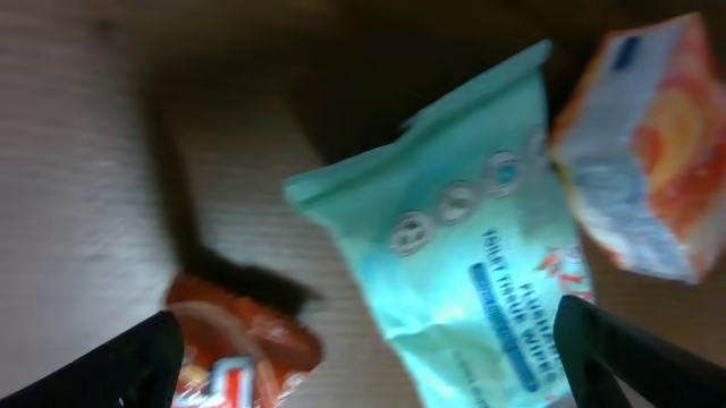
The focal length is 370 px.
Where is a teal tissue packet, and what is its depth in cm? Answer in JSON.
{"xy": [477, 248], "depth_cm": 11.0}
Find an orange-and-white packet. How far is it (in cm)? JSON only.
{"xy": [641, 158], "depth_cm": 10.3}
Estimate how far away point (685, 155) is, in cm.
10.8
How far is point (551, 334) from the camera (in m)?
0.09
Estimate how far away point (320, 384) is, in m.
0.14
